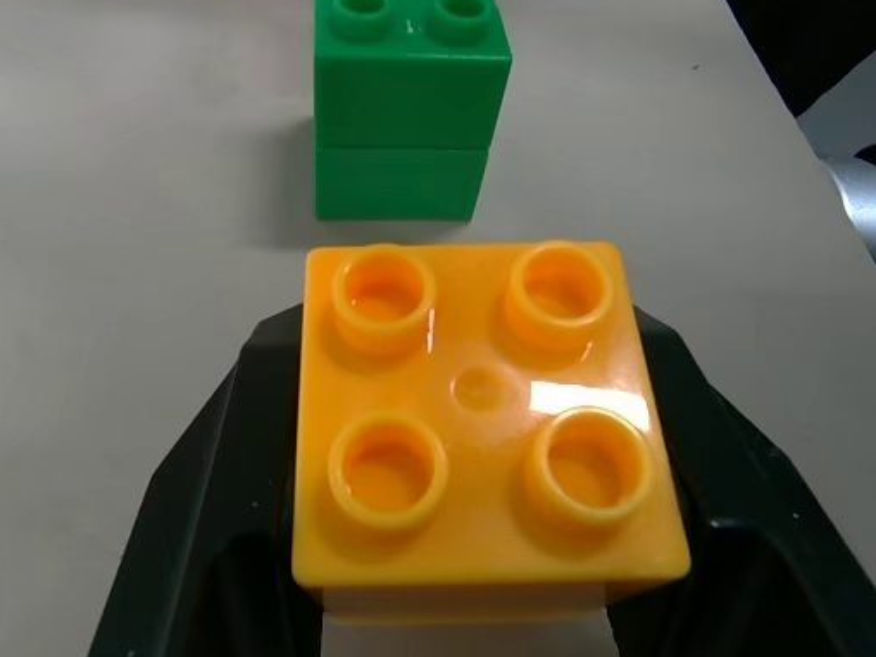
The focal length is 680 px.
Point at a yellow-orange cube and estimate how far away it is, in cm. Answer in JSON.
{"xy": [485, 471], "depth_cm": 6.2}
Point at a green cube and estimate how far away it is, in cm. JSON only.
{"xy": [411, 49], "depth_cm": 10.6}
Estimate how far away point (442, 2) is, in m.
0.110
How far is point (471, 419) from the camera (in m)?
0.064
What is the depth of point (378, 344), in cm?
6.6
